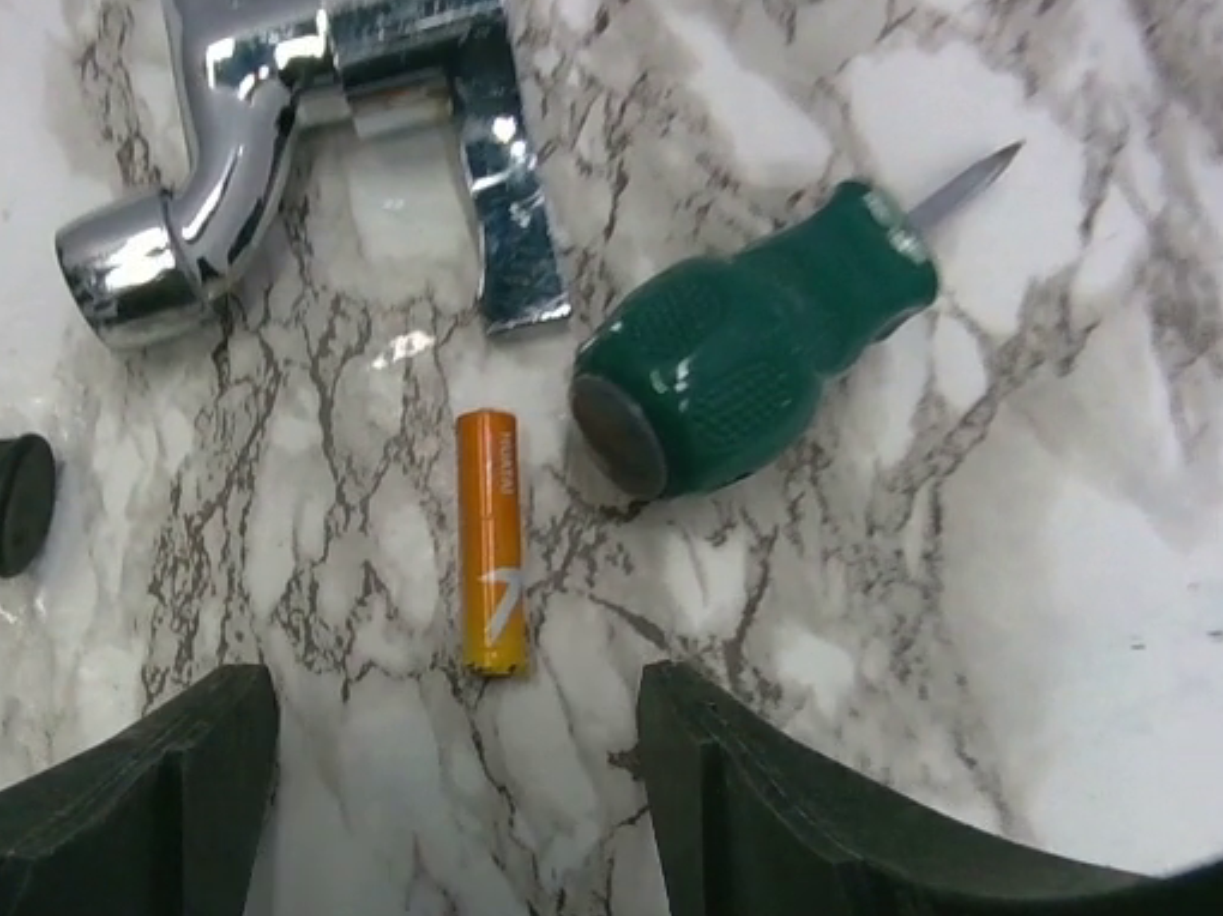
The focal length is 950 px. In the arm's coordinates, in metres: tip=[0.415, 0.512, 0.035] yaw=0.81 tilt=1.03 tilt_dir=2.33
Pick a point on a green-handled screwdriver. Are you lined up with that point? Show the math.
Green-handled screwdriver: at (751, 339)
Where the gripper would land if lowered vertically: (453, 687)
Gap right in the image ≈ 0.042 m
Gap up in the image ≈ 0.048 m
Image right, in the arm's axes = (cos(yaw), sin(yaw)) = (cos(0.81), sin(0.81)) = (0.689, 0.724)
Image up, in the arm's axes = (-sin(yaw), cos(yaw)) = (-0.724, 0.689)
Move = gap right · image right + gap up · image up = 0.042 · (0.689, 0.724) + 0.048 · (-0.724, 0.689) = (-0.006, 0.063) m
Goal = tip + move = (0.415, 0.512) + (-0.006, 0.063) = (0.409, 0.575) m
Length of the move = √((-0.006)² + 0.063²) = 0.063 m
Lined up (within 0.02 m)? 0.063 ≥ 0.02, so no
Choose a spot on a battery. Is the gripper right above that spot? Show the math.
Battery: at (492, 540)
Where the gripper would land if lowered vertically: (453, 687)
Gap right in the image ≈ 0.006 m
Gap up in the image ≈ 0.024 m
Image right, in the arm's axes = (cos(yaw), sin(yaw)) = (cos(0.81), sin(0.81)) = (0.689, 0.724)
Image up, in the arm's axes = (-sin(yaw), cos(yaw)) = (-0.724, 0.689)
Move = gap right · image right + gap up · image up = 0.006 · (0.689, 0.724) + 0.024 · (-0.724, 0.689) = (-0.013, 0.021) m
Goal = tip + move = (0.415, 0.512) + (-0.013, 0.021) = (0.402, 0.533) m
Length of the move = √((-0.013)² + 0.021²) = 0.025 m
Lined up (within 0.02 m)? 0.025 ≥ 0.02, so no
